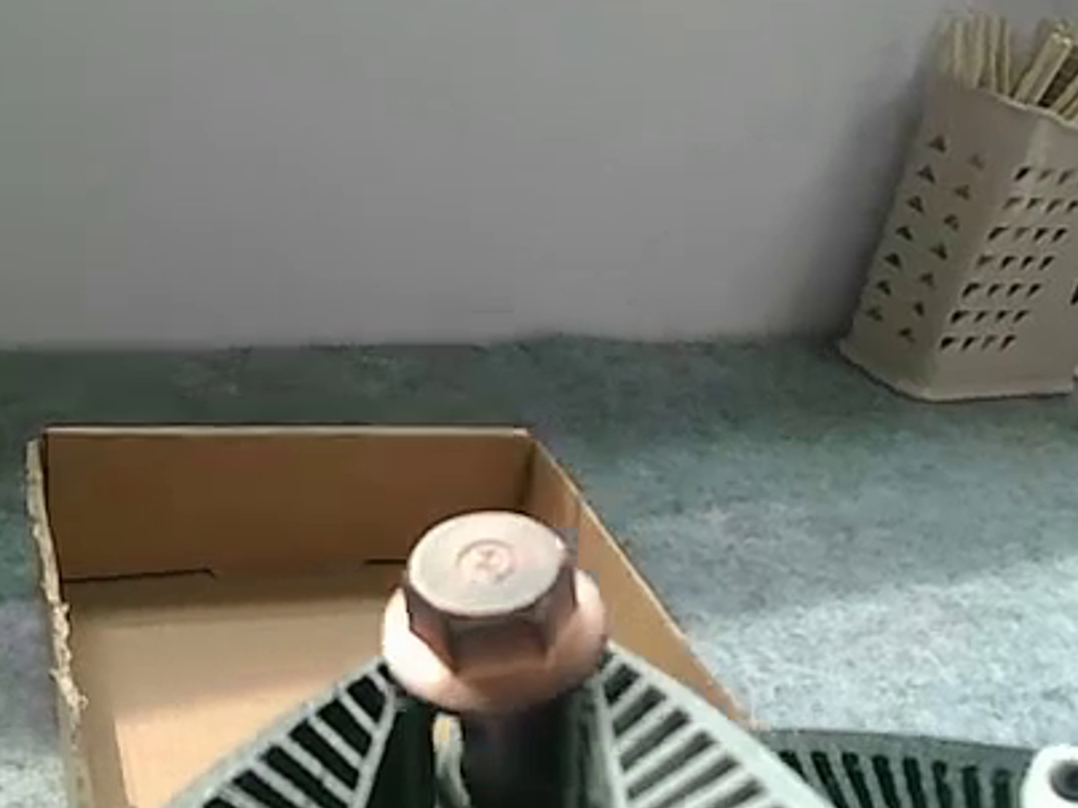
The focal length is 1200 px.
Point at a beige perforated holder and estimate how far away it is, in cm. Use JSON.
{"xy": [1023, 193], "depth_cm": 59.9}
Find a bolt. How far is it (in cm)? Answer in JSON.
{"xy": [493, 606], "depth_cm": 11.1}
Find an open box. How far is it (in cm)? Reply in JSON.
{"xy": [303, 466], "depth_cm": 37.1}
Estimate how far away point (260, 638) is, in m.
0.359
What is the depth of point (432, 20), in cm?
48.6
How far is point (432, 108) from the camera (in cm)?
50.8
